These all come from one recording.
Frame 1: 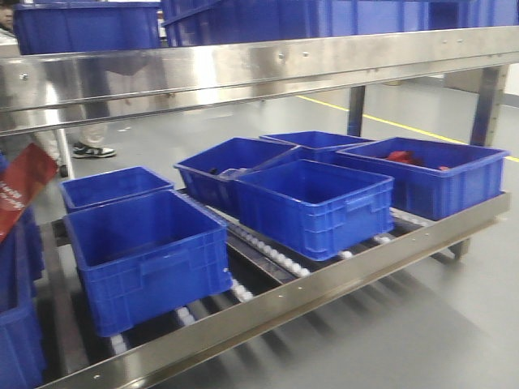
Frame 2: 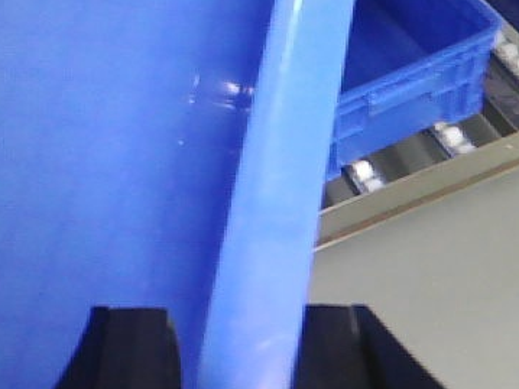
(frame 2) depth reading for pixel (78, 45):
319 millimeters
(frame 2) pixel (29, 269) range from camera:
283 millimeters
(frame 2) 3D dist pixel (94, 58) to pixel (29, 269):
99 millimeters
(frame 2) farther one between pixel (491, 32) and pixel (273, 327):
pixel (491, 32)
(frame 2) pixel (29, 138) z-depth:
302 millimeters
